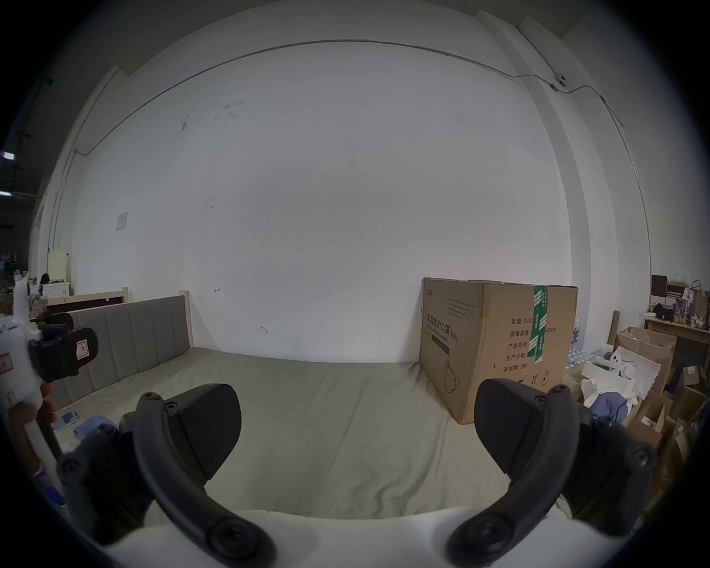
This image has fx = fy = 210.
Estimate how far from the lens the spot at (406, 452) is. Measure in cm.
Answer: Depth: 46.2 centimetres.
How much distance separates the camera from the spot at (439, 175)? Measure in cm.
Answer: 111.8 centimetres, roughly.
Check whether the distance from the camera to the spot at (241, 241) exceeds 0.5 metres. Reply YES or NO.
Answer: YES
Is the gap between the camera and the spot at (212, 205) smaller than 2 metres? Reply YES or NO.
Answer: YES
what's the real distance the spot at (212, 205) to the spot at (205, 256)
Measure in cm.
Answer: 34.5 centimetres or so.
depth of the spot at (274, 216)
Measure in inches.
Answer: About 44.6 inches.
